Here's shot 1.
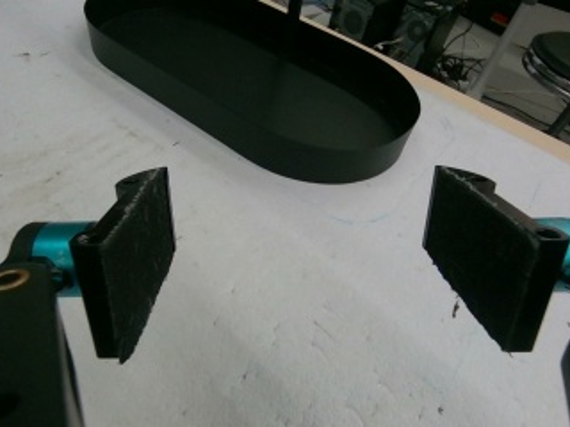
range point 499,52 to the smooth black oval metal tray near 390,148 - 158 cm
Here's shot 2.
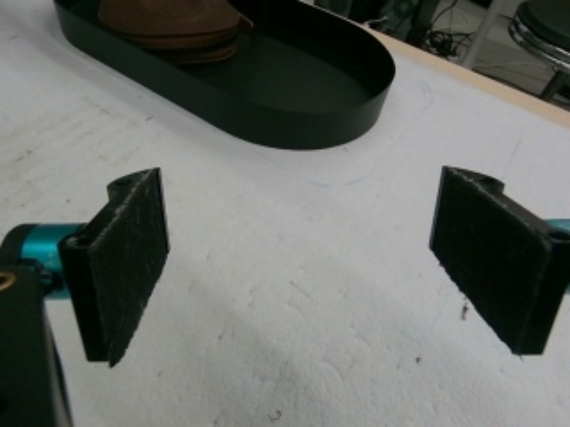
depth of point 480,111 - 32 cm
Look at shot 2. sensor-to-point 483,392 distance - 17 cm
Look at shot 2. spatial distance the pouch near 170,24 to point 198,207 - 16 cm
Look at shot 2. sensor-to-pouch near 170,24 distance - 28 cm
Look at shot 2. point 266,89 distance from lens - 30 cm
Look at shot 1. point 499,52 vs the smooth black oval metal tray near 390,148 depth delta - 126 cm
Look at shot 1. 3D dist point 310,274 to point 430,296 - 7 cm
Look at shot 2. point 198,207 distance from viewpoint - 21 cm
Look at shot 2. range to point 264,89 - 30 cm
